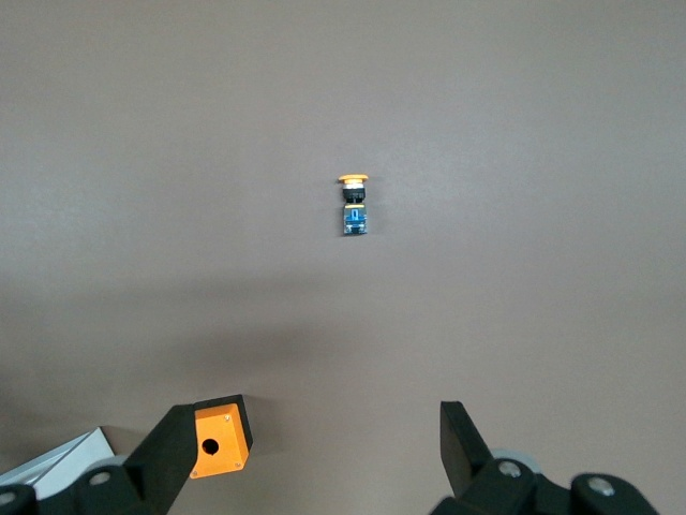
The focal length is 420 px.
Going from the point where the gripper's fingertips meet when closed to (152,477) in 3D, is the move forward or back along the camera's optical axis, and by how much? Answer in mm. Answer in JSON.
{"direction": "back", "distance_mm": 47}

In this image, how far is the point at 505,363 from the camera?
59.0cm

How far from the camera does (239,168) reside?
0.56 meters

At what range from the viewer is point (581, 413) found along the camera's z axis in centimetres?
59.7

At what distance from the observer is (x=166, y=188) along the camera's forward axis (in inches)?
22.27

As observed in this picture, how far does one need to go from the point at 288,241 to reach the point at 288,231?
1.5cm

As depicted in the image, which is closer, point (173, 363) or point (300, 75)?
point (300, 75)

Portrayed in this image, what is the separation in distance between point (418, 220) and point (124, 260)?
41.1cm

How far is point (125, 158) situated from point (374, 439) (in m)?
0.53

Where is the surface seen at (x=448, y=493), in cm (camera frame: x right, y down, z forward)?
(15.3, 34.6, 61.0)

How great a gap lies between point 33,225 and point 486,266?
0.63 m

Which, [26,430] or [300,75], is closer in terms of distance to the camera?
[300,75]

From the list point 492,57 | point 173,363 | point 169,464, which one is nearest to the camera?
point 169,464

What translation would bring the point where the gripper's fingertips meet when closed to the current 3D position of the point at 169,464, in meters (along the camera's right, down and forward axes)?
(-0.044, 0.004, -0.037)

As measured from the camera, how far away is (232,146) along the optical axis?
561 mm

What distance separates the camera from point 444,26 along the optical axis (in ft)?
1.79

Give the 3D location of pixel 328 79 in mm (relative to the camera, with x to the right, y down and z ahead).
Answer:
(-23, -239, 552)

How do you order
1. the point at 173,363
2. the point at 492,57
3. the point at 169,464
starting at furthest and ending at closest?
1. the point at 173,363
2. the point at 492,57
3. the point at 169,464

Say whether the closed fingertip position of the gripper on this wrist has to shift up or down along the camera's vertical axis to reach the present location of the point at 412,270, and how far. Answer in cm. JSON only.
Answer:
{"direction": "up", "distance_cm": 4.4}

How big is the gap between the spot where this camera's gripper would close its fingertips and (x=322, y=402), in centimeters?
45.6

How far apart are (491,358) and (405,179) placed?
28.1 cm

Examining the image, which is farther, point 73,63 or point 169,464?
point 73,63

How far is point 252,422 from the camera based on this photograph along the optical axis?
597mm

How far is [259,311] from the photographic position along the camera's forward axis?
1.910 ft

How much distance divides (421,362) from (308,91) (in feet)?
1.33

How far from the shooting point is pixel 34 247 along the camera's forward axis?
57.2 centimetres

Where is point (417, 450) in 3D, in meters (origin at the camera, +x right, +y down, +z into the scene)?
(0.105, 0.278, 0.602)
